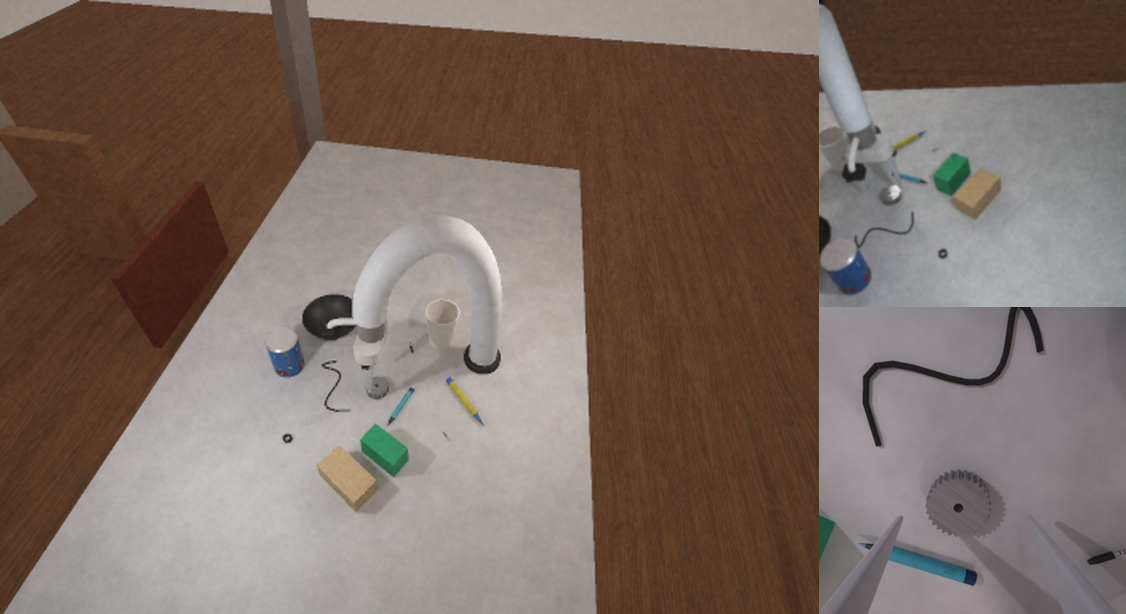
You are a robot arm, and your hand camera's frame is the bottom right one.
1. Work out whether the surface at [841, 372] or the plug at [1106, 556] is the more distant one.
The plug at [1106, 556], I'd say.
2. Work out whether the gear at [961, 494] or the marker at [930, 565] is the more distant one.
The marker, I'd say.
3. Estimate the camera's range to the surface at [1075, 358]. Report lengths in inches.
That's 6.6in.
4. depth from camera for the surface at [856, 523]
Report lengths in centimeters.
It's roughly 20.1cm from the lens.
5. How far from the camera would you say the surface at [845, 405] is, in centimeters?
It's roughly 17.2cm from the lens.
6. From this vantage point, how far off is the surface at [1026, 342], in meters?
It's 0.164m away.
